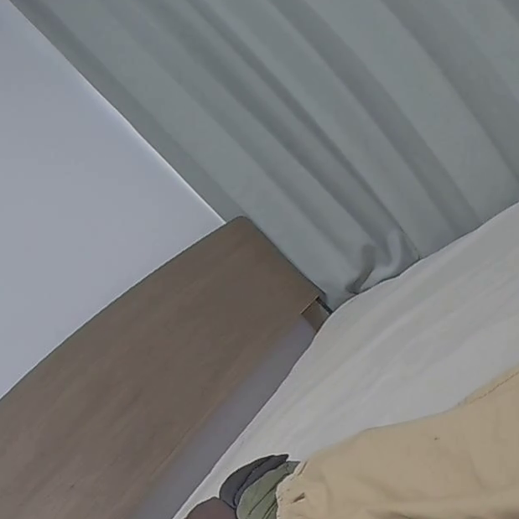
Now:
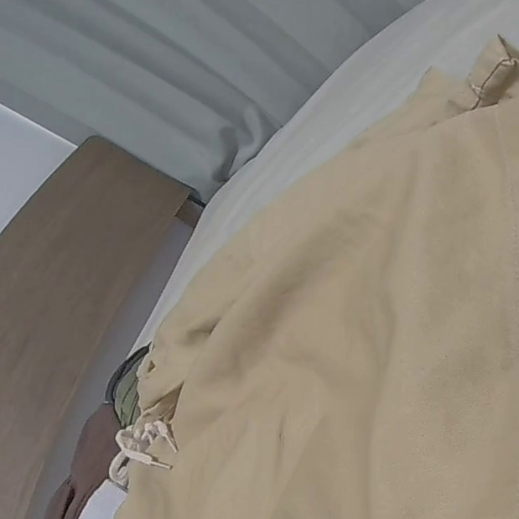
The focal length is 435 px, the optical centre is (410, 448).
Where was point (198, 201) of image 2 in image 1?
[325, 305]
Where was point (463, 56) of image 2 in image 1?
out of view
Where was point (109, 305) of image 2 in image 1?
[223, 384]
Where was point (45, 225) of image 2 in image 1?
[181, 289]
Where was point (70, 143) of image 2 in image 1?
[219, 217]
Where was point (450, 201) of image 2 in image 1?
out of view
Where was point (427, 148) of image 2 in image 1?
out of view
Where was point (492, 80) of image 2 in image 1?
out of view
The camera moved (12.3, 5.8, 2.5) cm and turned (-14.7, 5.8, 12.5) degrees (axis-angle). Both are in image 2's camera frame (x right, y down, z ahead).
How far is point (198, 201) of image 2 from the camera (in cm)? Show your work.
Match in image 1: (325, 305)
Lens distortion: too large to triangulate
Depth by eye ~ 123.3 cm
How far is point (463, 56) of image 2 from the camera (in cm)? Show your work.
Match in image 1: out of view, so can't triangulate
Depth by eye ~ 29.9 cm
